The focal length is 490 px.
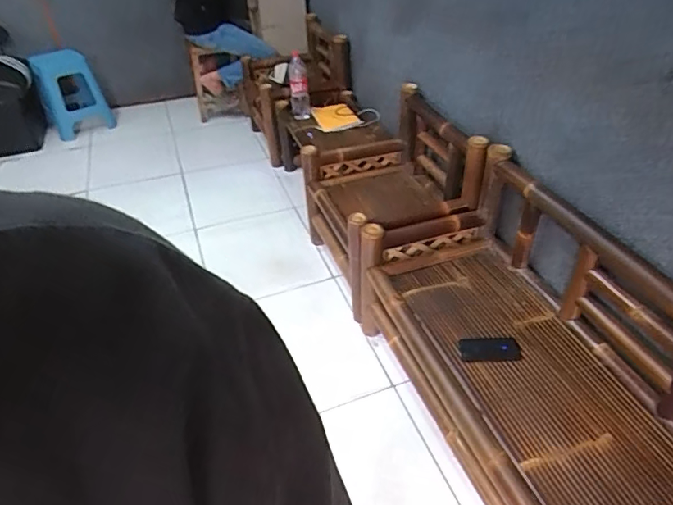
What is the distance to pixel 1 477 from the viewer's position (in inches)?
4.88

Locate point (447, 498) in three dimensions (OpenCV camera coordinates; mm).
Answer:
(305, 674, 1339)

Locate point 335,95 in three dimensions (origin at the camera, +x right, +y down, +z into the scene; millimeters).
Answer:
(0, -746, 2355)

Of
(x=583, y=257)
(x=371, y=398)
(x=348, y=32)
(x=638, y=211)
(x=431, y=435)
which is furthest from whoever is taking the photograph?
(x=348, y=32)

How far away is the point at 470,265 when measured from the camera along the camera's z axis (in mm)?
1560

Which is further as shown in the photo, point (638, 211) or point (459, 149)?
point (459, 149)

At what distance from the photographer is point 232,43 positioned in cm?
245.9

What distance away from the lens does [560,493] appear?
3.271 ft

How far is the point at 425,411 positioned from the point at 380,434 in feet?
0.58

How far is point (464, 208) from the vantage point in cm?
158.6

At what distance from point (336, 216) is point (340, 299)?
0.36 meters

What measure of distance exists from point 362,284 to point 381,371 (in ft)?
1.00

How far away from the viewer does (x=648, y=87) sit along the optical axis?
955mm

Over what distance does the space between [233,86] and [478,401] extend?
7.024ft

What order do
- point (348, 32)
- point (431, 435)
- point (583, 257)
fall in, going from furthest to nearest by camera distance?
point (348, 32)
point (431, 435)
point (583, 257)

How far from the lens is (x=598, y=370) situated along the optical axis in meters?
1.21

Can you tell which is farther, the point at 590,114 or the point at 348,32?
the point at 348,32

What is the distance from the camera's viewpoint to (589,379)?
3.939ft

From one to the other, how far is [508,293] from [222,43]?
190.3 centimetres

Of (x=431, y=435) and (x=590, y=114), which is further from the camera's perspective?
(x=431, y=435)

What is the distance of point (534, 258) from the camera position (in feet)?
5.10

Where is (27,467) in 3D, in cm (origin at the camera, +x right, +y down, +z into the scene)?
(-7.5, 5.3, 12.7)

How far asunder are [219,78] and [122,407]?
2.76 meters
